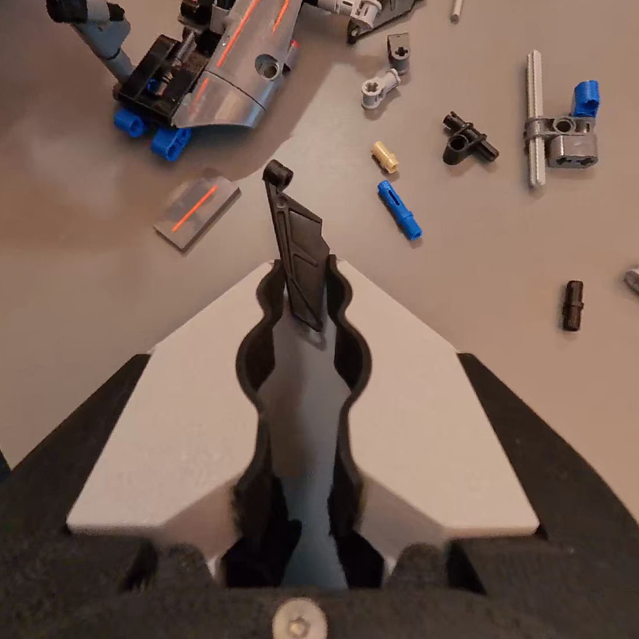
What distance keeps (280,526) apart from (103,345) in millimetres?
87

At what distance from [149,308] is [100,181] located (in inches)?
2.32

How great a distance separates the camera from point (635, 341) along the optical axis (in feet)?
0.49

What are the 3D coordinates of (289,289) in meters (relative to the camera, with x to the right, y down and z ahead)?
(-0.010, -0.010, 0.152)

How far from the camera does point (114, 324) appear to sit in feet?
0.54

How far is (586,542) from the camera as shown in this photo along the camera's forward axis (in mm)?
64

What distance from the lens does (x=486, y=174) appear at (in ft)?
0.55

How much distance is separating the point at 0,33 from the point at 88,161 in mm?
88

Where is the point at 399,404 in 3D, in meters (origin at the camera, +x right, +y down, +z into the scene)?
(0.014, 0.015, 0.083)

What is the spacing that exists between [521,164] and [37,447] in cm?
17.0

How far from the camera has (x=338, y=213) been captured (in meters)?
0.17

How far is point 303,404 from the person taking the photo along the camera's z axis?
15.3 cm

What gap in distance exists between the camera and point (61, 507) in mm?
65

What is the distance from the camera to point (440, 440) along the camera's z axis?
0.253 ft

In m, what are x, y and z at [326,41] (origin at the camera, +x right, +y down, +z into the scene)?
(0.003, -0.115, 0.189)

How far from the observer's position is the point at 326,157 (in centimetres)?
17.5
